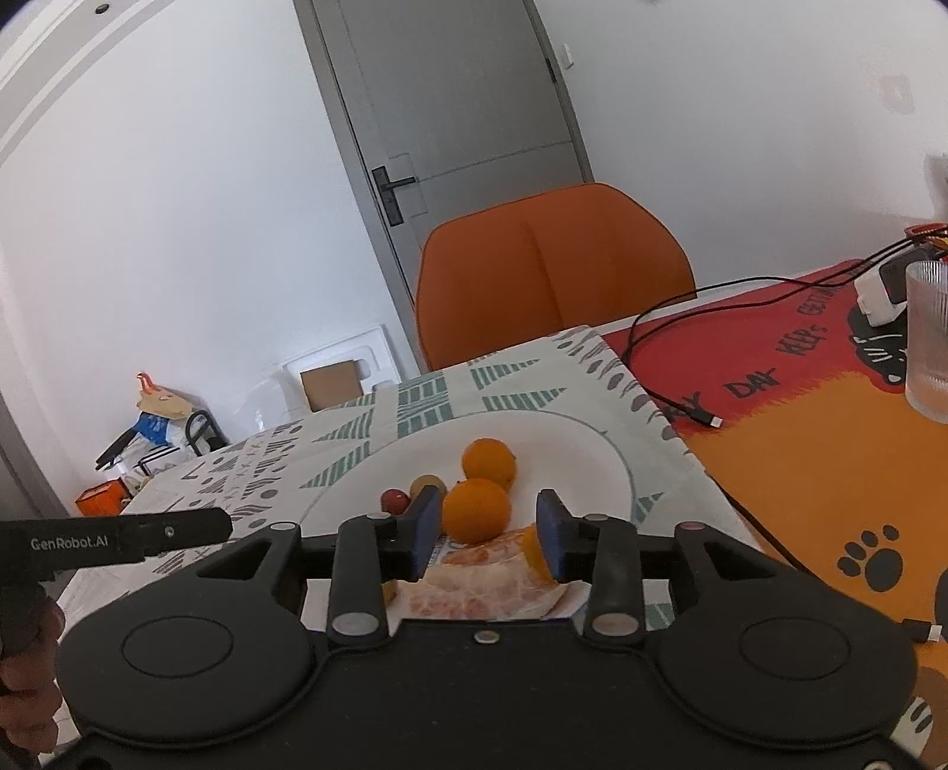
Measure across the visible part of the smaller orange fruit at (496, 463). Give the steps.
Actual span ≈ 3.5 cm
Endpoints: (463, 453), (516, 469)
Apparent span = √((516 - 463)² + (469 - 453)²) = 55 px
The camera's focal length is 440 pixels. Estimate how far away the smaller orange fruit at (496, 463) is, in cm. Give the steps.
Distance = focal length · actual span / apparent span = 440 · 3.5 / 55 = 28.0 cm
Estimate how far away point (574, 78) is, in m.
1.286
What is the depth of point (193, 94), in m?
1.187
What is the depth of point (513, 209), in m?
0.763
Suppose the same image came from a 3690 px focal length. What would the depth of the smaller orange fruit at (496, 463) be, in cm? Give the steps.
Distance = focal length · actual span / apparent span = 3690 · 3.5 / 55 = 234.8 cm
